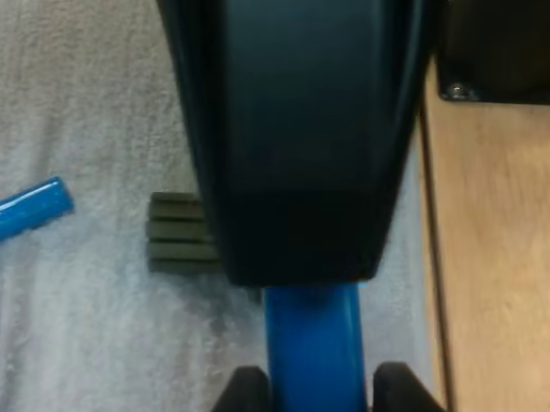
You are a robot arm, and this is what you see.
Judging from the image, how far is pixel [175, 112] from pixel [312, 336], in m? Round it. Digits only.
0.29

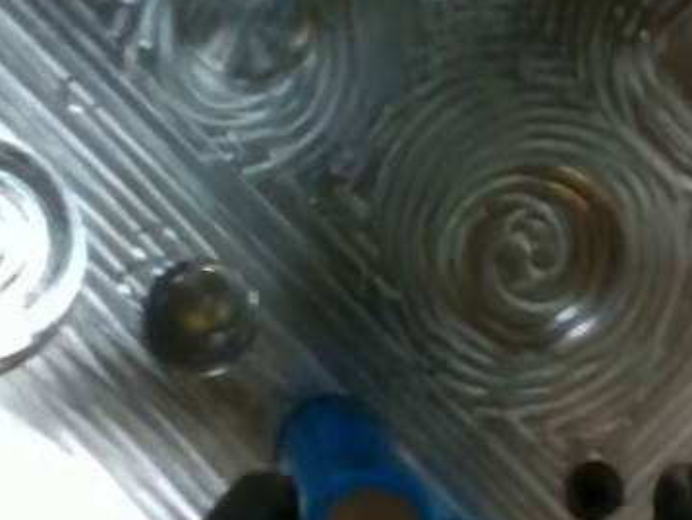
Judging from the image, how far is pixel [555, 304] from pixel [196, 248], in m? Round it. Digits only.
0.06

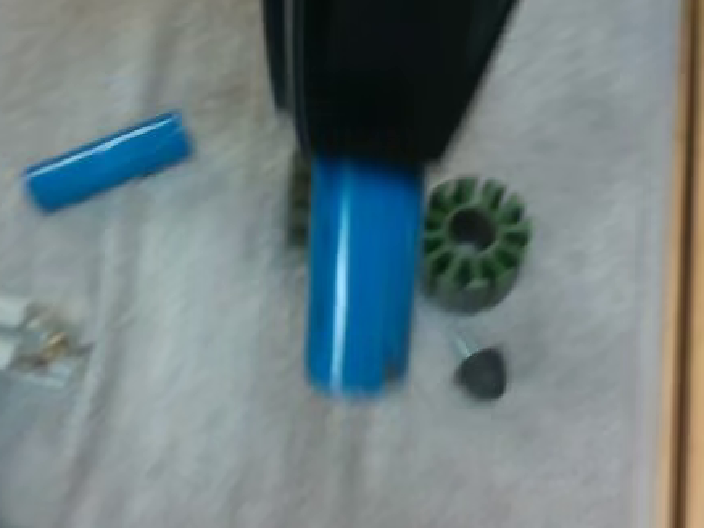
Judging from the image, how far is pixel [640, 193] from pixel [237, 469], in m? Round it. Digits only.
0.18

